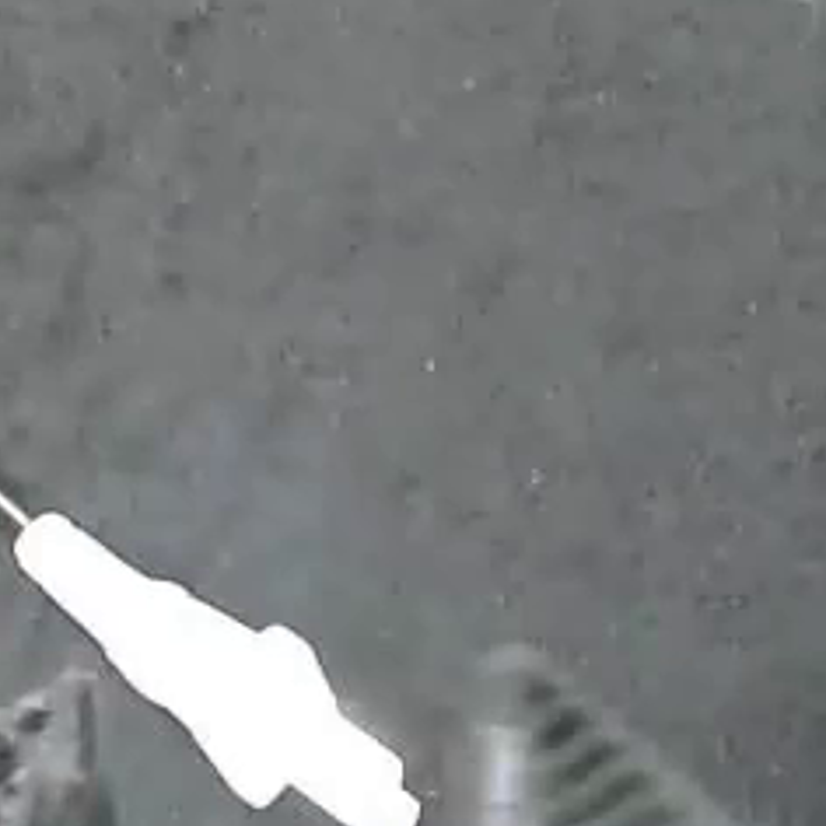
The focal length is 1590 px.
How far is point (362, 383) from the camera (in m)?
0.193
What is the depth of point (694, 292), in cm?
19.3
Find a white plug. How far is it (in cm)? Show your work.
Location: (246, 687)
Edges: (180, 715), (271, 628)
Size in the image = √((271 − 180)² + (715 − 628)²) = 126 px
Actual size ≈ 1.4 cm
Distance from the camera = focal length × actual size / size in the image = 1590 × 1.4 / 126 = 17.7 cm
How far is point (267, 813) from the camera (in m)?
0.176
